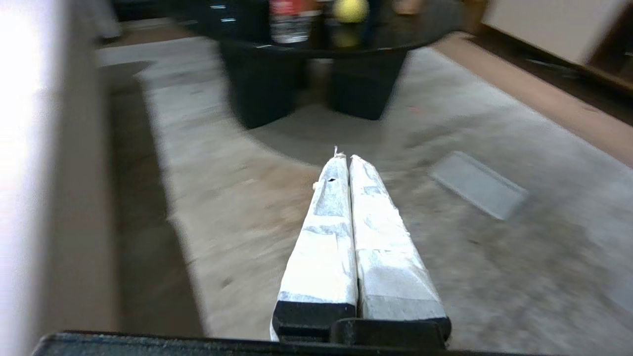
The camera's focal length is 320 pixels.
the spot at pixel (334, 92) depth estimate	50 in
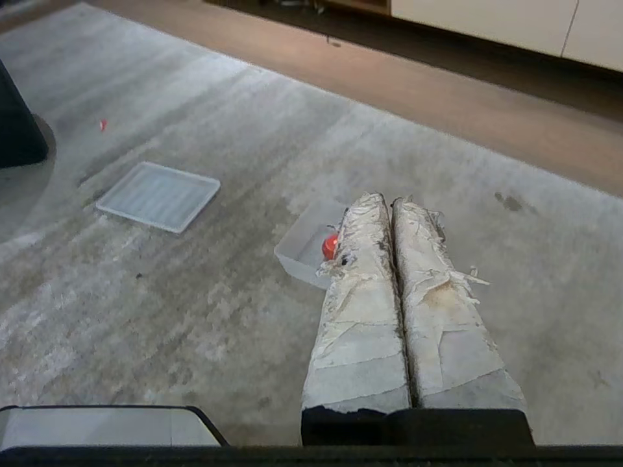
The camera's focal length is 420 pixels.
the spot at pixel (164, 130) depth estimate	53 in
